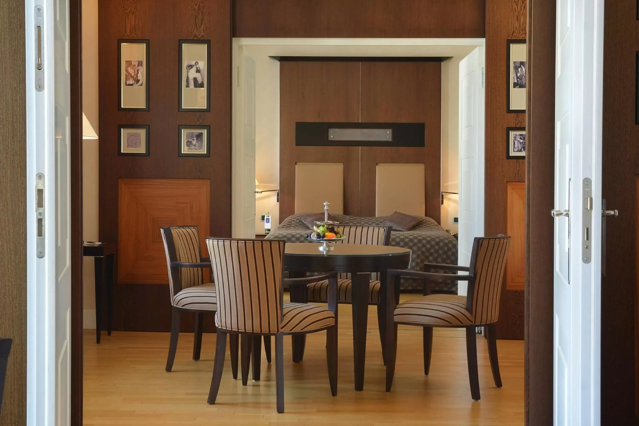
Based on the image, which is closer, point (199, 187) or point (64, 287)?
point (64, 287)

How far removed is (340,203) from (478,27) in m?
3.50

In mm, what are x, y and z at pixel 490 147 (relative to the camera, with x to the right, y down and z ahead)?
(1328, -512, 4984)

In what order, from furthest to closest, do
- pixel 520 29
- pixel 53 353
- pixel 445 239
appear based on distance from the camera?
1. pixel 445 239
2. pixel 520 29
3. pixel 53 353

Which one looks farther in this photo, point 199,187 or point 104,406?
point 199,187

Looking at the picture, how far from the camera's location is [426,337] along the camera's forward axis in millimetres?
3912

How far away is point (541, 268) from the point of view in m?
2.29

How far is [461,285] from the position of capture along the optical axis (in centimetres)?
551

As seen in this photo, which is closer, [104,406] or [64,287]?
[64,287]

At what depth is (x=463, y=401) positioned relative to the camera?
3.45 m

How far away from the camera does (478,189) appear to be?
16.9ft

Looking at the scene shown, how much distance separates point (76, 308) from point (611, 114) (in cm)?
216

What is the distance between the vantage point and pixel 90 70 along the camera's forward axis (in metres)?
4.96

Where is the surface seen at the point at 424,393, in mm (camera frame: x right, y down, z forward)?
(583, 1006, 3570)

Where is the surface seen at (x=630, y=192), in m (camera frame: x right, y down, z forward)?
(1.22, -0.08, 2.52)

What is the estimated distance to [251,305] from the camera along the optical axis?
313cm

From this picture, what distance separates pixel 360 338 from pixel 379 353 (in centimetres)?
99

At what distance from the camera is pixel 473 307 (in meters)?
3.49

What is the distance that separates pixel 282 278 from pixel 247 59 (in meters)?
2.87

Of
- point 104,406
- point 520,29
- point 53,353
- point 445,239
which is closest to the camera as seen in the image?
point 53,353

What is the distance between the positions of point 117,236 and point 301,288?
6.04 feet

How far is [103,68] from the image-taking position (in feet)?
16.7

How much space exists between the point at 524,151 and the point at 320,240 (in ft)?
6.14
